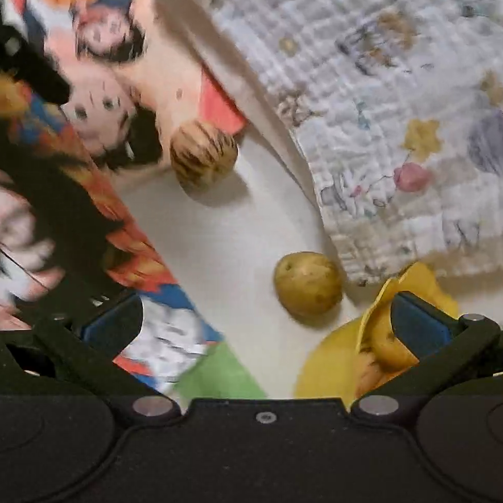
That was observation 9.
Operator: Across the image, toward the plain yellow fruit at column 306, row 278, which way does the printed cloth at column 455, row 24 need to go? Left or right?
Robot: left
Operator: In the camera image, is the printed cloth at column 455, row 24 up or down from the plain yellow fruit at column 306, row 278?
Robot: up
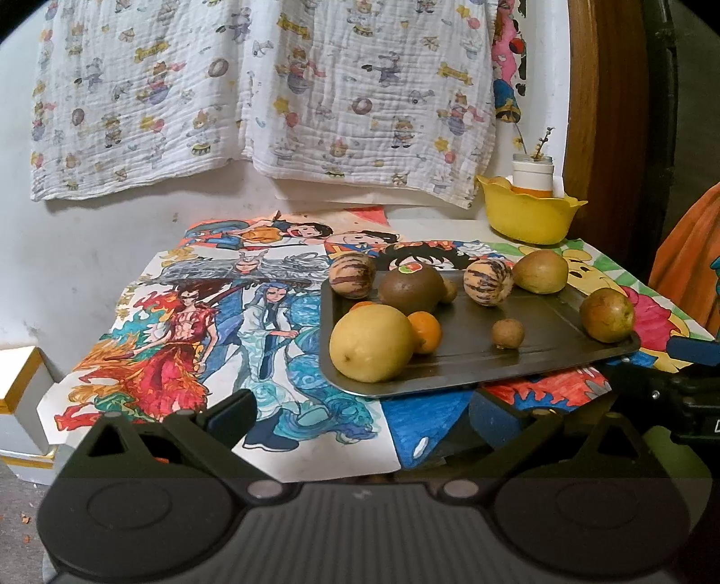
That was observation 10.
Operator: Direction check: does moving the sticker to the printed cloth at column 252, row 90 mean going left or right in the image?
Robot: left
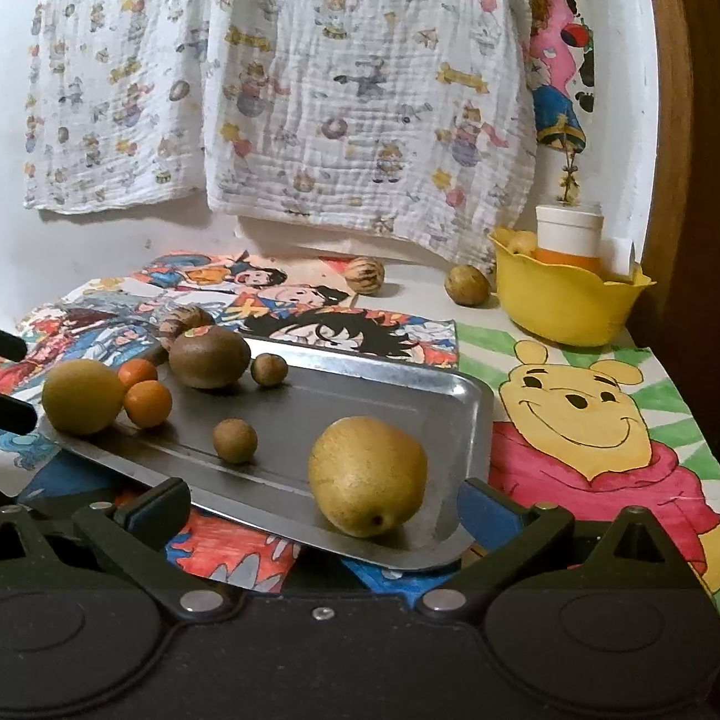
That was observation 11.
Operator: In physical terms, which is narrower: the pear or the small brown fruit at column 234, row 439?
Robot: the small brown fruit
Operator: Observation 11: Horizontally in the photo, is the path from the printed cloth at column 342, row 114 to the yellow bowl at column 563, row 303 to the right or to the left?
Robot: right
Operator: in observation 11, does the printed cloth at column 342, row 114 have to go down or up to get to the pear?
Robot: down
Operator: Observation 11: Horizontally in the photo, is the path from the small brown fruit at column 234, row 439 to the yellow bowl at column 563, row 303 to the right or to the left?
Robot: right
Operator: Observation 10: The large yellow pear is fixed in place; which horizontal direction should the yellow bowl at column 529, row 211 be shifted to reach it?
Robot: left
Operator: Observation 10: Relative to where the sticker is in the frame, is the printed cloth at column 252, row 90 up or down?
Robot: up
